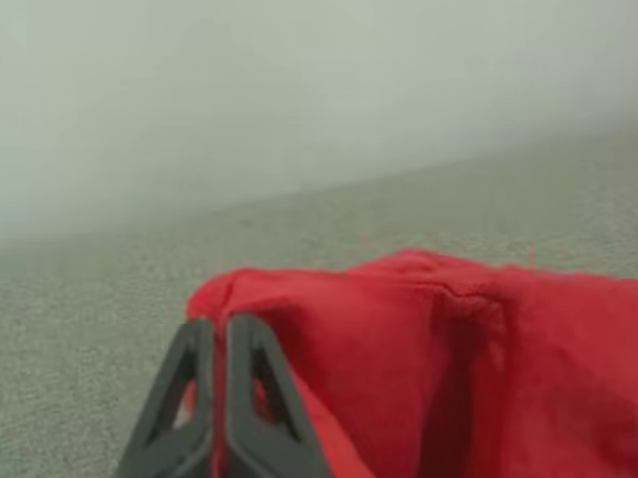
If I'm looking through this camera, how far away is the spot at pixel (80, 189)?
Somewhere near 477 mm.

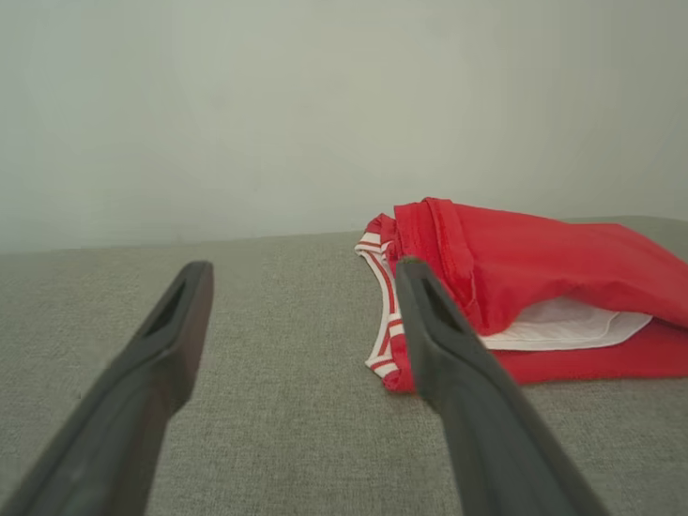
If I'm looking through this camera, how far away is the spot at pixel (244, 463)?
Somewhere near 219 mm.

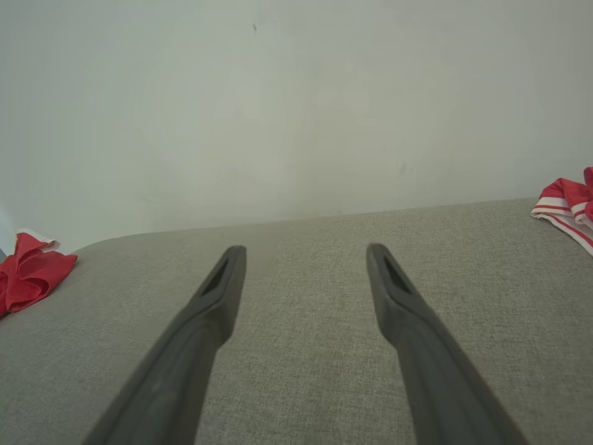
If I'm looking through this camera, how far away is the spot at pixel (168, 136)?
Somewhere near 576 mm.

